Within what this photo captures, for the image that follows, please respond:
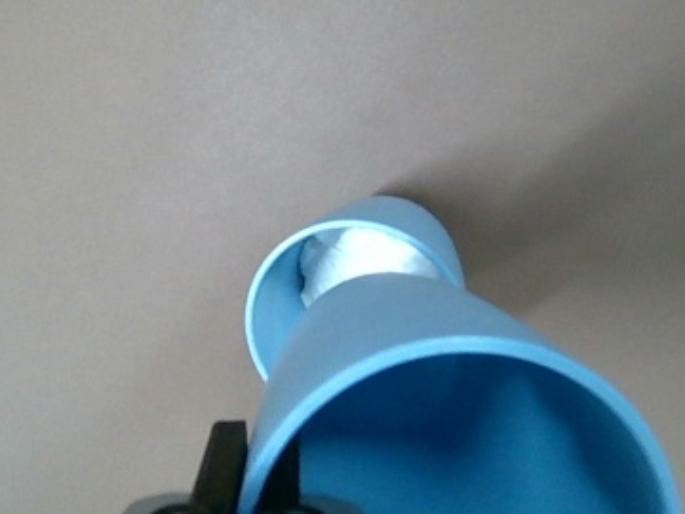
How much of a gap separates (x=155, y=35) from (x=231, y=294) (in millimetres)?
137

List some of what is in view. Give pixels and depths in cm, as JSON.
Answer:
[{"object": "blue cup", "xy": [455, 465], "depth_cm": 21.1}]

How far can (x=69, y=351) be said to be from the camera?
1.355 feet

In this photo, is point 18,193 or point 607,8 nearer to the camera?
point 607,8

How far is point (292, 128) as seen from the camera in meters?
0.354

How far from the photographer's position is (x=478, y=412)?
218 mm

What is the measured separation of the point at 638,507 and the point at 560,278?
21.1cm

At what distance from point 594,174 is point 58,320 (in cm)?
29.2

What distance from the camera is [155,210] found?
1.247ft

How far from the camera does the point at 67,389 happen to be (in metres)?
0.420

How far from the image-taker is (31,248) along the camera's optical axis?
0.401 m

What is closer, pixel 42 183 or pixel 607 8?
pixel 607 8

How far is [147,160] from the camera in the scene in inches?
14.70

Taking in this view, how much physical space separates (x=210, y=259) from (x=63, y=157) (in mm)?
97

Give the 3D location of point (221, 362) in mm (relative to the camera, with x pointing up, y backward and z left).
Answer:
(-56, -396, 65)

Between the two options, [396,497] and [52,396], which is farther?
[52,396]

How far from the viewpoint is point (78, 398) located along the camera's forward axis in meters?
0.420

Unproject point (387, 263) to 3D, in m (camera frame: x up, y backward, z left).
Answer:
(-0.002, -0.288, -0.017)
